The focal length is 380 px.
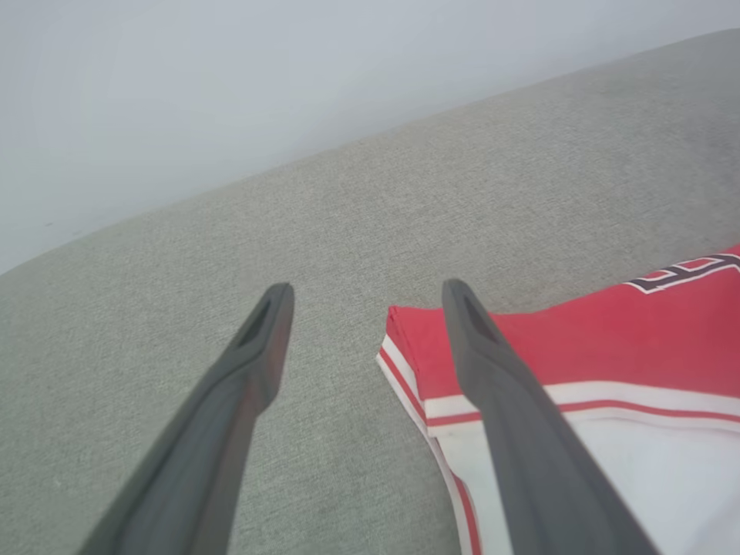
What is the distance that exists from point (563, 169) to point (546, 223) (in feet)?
0.23

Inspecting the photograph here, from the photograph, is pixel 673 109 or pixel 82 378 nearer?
pixel 82 378

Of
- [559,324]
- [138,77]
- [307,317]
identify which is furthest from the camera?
[138,77]

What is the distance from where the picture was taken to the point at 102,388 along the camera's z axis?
0.26m

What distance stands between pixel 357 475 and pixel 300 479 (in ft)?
0.10

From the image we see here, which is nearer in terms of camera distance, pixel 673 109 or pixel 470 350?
pixel 470 350

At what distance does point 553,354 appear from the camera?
0.659 ft

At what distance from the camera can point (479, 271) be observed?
0.26m

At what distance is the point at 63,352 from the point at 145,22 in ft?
1.24

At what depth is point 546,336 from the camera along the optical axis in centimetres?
21.2

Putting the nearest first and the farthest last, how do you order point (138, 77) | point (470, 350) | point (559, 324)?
point (470, 350), point (559, 324), point (138, 77)

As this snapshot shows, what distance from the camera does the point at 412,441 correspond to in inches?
7.93

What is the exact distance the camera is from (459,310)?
3.58 inches

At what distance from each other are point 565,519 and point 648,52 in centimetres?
59.9

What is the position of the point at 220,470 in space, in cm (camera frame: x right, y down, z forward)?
(-2.6, 3.4, 6.7)

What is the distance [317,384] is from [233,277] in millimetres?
121

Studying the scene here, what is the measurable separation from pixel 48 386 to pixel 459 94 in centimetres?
62.1

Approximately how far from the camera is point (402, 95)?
0.57 metres

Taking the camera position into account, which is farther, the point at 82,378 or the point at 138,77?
the point at 138,77

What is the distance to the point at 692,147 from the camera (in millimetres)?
297

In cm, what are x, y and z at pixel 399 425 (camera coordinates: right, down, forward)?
(1.7, 8.1, 20.7)

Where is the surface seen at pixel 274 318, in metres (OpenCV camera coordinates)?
(-0.023, 0.010, 0.092)

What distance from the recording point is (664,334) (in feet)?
0.66
